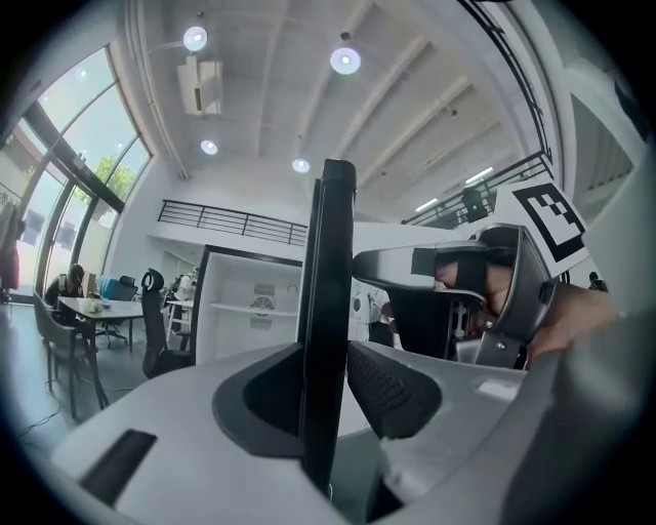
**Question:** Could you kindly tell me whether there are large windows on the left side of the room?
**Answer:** Yes, there are large windows on the left side of the room.

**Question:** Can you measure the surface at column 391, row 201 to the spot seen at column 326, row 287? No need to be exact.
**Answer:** Approximately 7.6 meters

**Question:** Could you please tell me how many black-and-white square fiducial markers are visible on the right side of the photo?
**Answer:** There is one black-and-white square marker.

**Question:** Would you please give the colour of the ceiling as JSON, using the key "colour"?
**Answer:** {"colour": "white"}

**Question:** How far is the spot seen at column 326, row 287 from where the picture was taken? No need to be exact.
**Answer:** Approximately 0.1 meters

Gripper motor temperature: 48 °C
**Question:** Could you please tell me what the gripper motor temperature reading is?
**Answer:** 48 °C

